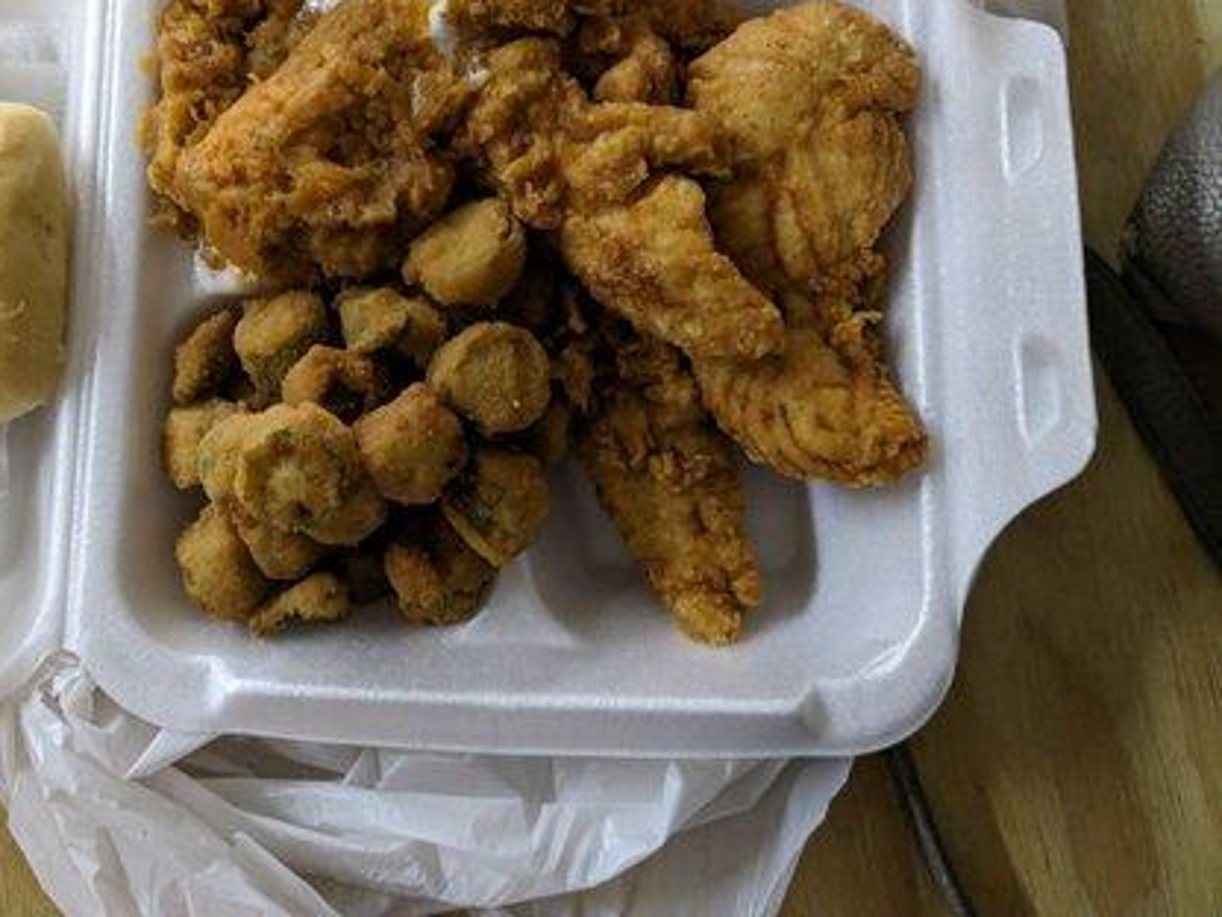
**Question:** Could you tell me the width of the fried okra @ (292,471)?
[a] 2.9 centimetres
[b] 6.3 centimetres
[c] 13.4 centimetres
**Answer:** [a]

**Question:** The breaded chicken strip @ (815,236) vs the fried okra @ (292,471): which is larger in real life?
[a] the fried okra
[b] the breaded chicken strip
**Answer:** [b]

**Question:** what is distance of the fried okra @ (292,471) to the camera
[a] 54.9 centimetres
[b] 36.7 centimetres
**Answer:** [a]

